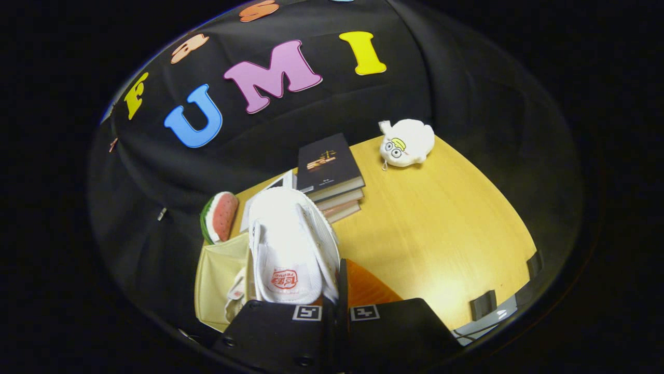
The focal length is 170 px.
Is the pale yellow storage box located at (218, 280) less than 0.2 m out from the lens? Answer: no
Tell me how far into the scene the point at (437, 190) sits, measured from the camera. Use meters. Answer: roughly 0.400 m
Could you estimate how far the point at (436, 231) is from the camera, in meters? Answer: roughly 0.329 m
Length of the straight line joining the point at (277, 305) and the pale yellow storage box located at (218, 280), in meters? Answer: roughly 0.412 m
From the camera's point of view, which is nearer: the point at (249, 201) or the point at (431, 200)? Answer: the point at (431, 200)
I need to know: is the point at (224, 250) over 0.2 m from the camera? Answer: yes
